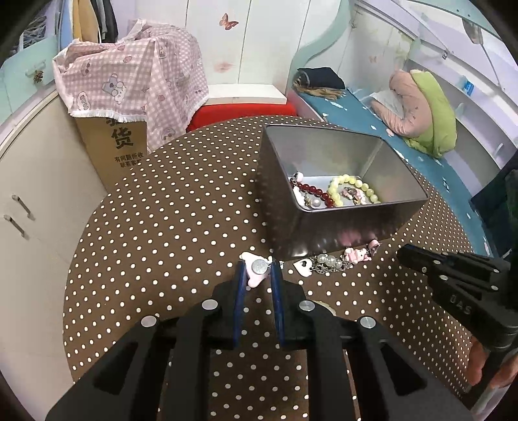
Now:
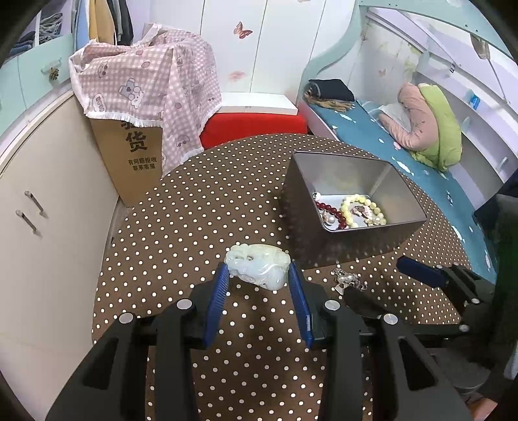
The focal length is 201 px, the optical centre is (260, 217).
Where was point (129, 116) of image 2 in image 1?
[113, 112]
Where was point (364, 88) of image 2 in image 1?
[355, 76]
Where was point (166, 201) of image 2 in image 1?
[134, 191]
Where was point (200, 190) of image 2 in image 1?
[170, 177]
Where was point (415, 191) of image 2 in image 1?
[412, 170]
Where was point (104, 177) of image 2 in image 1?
[92, 176]
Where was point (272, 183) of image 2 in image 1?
[249, 165]
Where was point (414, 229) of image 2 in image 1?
[412, 211]
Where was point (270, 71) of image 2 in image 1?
[258, 61]
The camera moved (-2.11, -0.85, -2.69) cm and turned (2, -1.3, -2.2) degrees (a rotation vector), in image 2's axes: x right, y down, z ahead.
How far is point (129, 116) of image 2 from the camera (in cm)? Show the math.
Match in image 1: (113, 112)
Lens distortion: too large to triangulate
Estimated depth ≈ 57.1 cm
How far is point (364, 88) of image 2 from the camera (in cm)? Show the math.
Match in image 1: (355, 76)
Lens distortion: too large to triangulate
Estimated depth ≈ 133.6 cm
